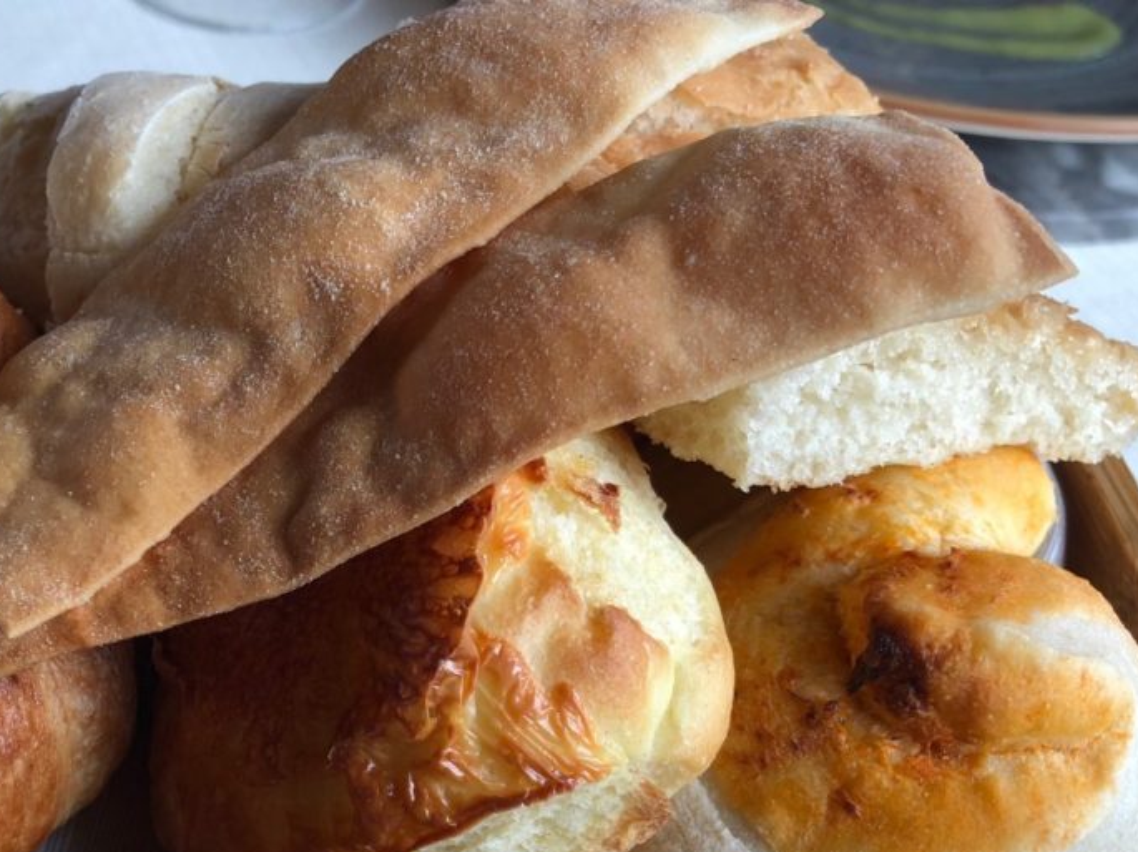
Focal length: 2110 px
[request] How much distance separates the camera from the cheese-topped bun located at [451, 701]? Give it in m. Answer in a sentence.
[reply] The estimated depth of the cheese-topped bun located at [451, 701] from the camera is 0.329 m.
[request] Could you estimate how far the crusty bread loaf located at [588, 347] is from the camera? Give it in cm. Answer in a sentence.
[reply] The crusty bread loaf located at [588, 347] has a depth from the camera of 32.6 cm.
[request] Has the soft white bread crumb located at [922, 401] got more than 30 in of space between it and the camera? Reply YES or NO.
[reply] NO
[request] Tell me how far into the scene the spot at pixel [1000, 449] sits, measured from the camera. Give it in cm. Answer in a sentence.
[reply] The camera sees the spot at pixel [1000, 449] at a depth of 38.8 cm.
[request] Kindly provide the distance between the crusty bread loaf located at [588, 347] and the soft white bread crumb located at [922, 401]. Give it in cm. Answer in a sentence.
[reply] From the crusty bread loaf located at [588, 347] to the soft white bread crumb located at [922, 401] it is 7.3 cm.
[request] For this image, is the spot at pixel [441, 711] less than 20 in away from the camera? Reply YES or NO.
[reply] YES
